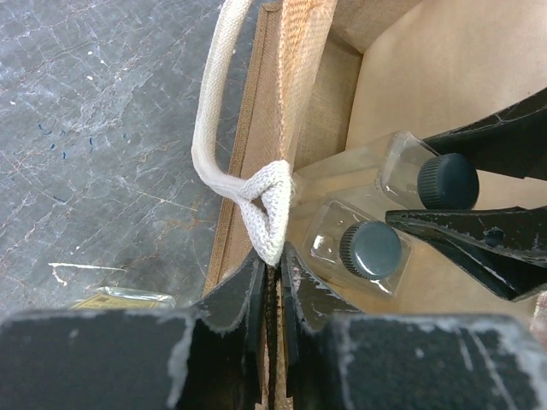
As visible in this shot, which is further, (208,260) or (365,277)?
(208,260)

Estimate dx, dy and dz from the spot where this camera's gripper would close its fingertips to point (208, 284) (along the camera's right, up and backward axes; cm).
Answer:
(-7.0, -6.2, -19.2)

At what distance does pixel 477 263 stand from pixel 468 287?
44 millimetres

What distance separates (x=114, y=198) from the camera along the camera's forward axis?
32.9cm

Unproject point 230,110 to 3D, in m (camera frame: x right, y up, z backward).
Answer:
(-0.053, 0.103, -0.366)

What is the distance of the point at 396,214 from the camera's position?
195 millimetres

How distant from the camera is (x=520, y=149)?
0.553 ft

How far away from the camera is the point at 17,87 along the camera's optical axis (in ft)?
1.04

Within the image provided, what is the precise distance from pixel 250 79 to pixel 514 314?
0.32m

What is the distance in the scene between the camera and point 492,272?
164 millimetres

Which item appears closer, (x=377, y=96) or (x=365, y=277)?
(x=365, y=277)

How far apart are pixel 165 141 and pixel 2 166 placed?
148mm

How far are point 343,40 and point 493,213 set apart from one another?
0.30m

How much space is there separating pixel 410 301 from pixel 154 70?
1.076 ft

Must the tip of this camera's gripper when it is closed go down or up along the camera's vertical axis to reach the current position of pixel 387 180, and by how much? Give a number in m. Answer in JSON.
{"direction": "up", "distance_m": 0.033}

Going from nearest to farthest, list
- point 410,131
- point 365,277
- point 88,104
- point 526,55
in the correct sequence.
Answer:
point 365,277, point 526,55, point 410,131, point 88,104

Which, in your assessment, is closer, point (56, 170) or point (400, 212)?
point (400, 212)

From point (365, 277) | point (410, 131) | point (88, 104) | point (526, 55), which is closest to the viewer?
point (365, 277)

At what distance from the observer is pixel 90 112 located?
331 mm

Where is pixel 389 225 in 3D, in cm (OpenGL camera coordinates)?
(6.6, -1.3, -19.8)

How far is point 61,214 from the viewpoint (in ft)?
1.03

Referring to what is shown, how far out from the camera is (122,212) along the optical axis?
329 mm

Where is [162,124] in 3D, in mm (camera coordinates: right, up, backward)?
(-121, 84, -347)

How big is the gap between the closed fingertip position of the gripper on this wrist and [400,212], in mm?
87

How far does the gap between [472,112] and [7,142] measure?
409 millimetres

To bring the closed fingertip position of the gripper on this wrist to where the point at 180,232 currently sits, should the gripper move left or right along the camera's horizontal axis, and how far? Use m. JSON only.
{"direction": "left", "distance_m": 0.098}

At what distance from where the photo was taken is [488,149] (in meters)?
0.18
